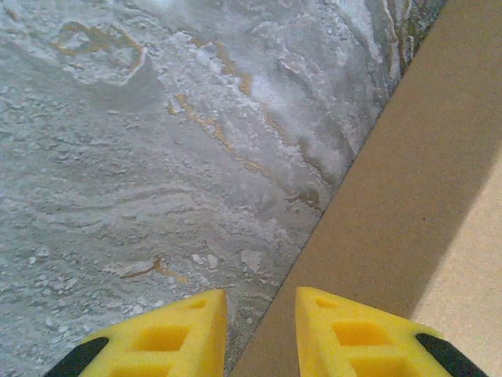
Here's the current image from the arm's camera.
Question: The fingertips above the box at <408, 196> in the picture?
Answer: No.

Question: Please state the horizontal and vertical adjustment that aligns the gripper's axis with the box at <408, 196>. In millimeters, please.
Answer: Go 47mm to the right and 27mm up.

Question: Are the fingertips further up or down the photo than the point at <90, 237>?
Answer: The fingertips are further down in the photo.

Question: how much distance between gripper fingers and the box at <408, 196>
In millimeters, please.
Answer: Estimated at 58mm.

